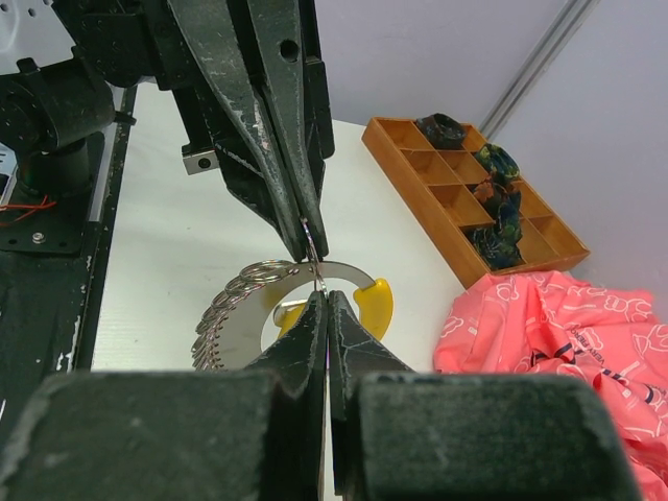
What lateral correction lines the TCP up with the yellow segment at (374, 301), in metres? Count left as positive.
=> -0.020
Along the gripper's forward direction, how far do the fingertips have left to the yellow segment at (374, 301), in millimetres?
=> 16
